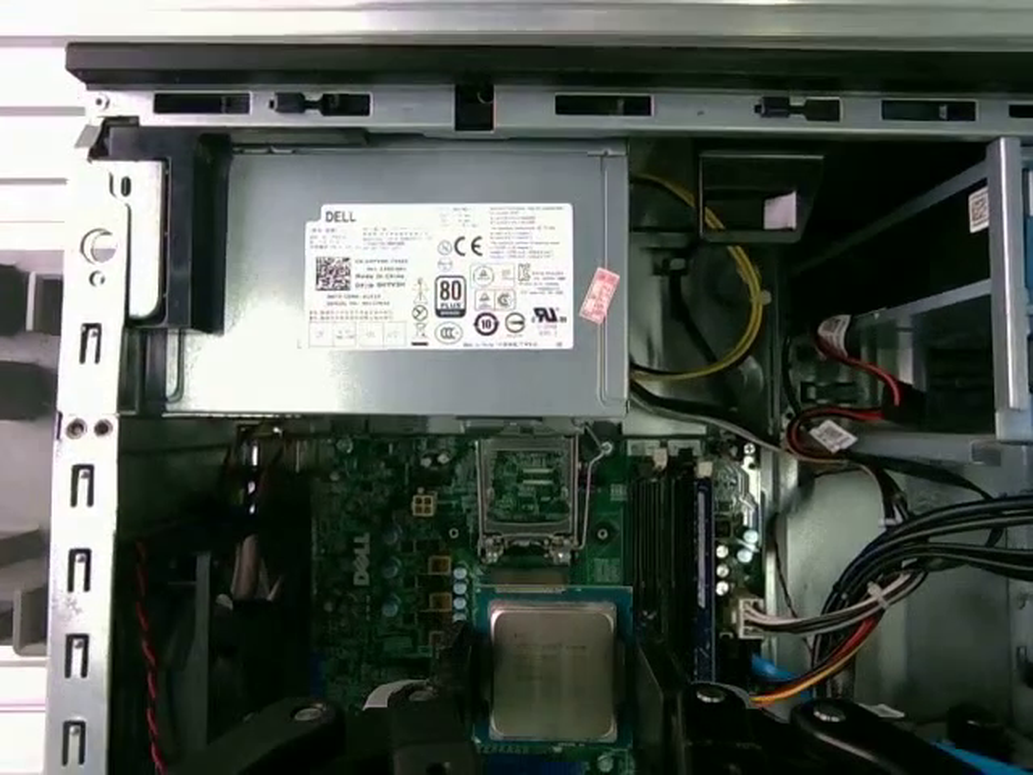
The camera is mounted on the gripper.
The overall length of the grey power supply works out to 4.5 in.
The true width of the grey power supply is 3.1 in.
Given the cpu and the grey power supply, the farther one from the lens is the grey power supply.
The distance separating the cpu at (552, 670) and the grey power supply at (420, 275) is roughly 4.4 in.
